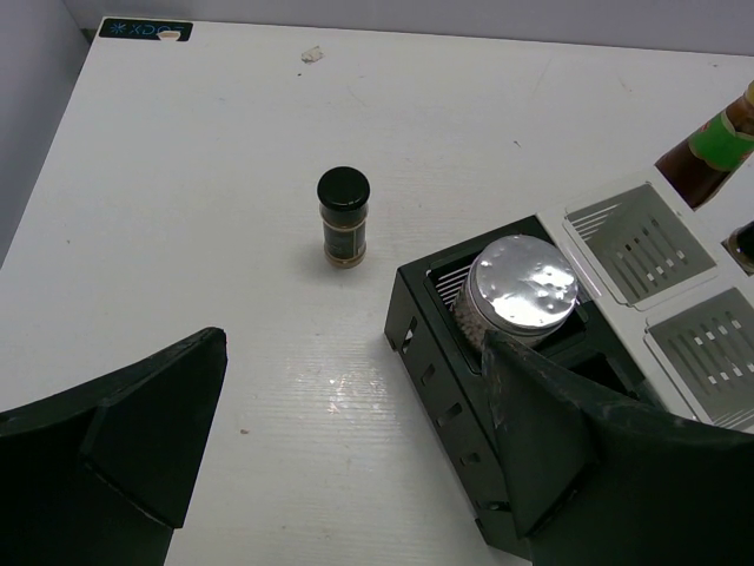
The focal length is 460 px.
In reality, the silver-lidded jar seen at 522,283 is 7.1 cm wide.
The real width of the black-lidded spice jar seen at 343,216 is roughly 3.7 cm.
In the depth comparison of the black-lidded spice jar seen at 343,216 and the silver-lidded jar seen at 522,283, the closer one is the silver-lidded jar.
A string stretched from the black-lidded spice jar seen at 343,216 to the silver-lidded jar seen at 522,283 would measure 16.1 cm.
